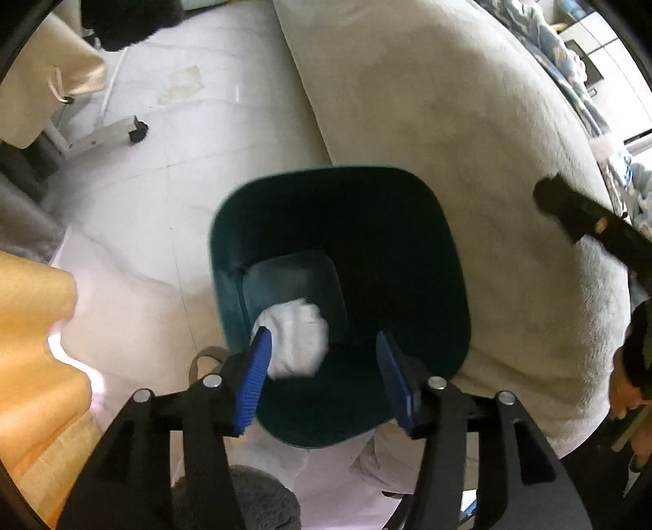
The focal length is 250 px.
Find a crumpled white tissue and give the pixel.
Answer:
(296,341)

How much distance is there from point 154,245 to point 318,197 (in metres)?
0.337

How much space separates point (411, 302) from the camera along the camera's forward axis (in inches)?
11.87

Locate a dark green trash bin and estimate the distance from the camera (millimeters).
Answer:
(408, 245), 285 millimeters

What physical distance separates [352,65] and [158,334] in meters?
0.554

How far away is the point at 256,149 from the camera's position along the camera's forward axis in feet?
1.544

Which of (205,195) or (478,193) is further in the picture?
(205,195)

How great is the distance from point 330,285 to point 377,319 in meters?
0.121

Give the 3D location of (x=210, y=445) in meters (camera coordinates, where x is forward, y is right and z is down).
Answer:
(0.047, -0.029, 0.045)

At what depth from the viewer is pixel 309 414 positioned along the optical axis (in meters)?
0.210

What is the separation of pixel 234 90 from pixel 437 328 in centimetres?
66.0

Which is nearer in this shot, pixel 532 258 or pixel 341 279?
pixel 532 258

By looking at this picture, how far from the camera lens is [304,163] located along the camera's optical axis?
1.629ft

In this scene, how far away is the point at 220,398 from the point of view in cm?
6.8

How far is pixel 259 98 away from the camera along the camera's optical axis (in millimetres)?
491

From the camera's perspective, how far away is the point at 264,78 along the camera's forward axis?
503 mm

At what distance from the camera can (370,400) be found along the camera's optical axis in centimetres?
22.3

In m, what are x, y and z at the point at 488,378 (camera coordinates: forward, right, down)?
(0.190, 0.163, 0.106)

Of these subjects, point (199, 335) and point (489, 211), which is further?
point (199, 335)
